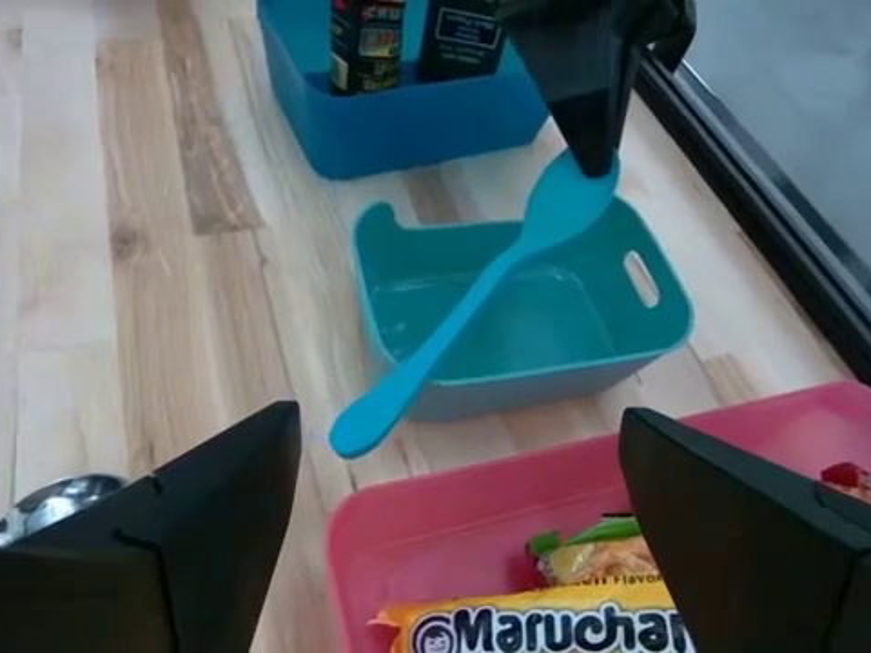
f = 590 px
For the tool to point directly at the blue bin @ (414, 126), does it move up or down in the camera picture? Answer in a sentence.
Shift up, then it points at the blue bin @ (414, 126).
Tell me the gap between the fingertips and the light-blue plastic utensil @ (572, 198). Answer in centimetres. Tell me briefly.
Something like 17.8 centimeters.
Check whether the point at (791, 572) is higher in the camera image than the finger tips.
No.
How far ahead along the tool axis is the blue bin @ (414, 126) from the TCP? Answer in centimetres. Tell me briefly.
Still 27.8 centimeters.
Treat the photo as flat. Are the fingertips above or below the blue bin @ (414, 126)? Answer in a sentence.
In the photo, the fingertips are below the blue bin @ (414, 126).
